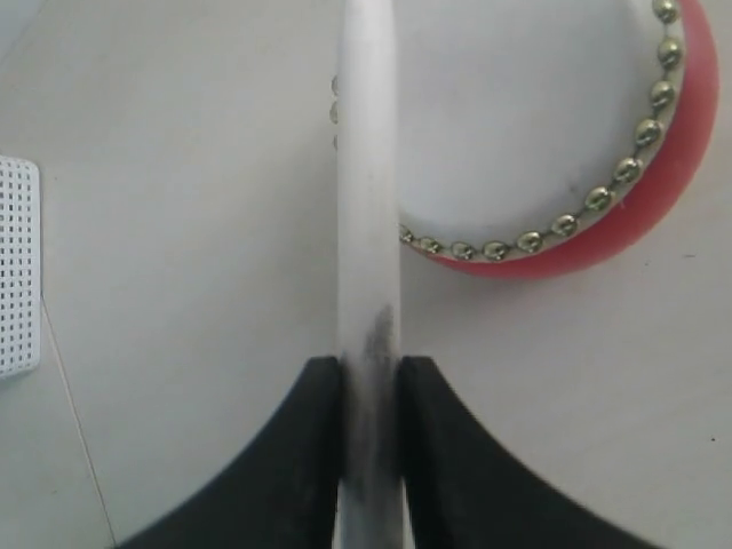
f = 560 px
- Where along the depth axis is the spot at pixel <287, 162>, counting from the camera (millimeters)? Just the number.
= 369
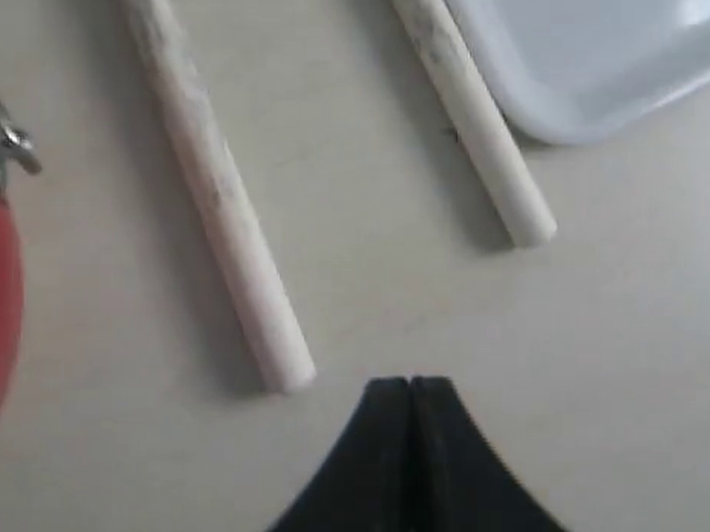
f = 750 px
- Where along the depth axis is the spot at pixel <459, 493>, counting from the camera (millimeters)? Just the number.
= 83
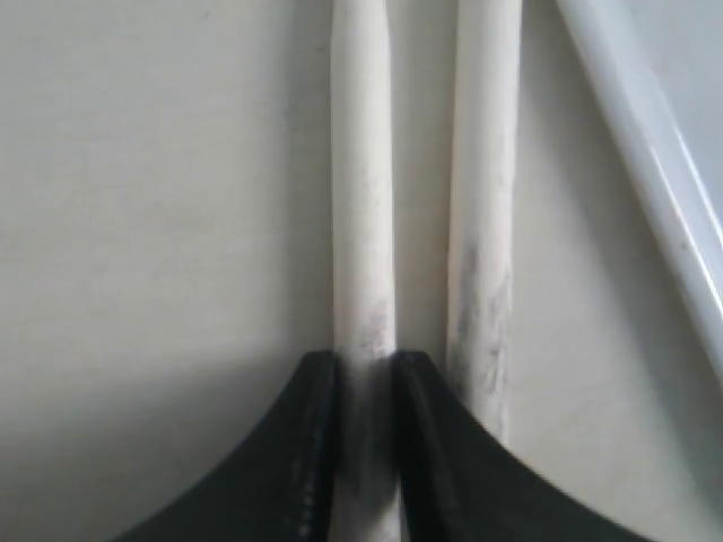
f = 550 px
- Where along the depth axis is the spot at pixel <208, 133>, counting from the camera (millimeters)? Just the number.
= 119
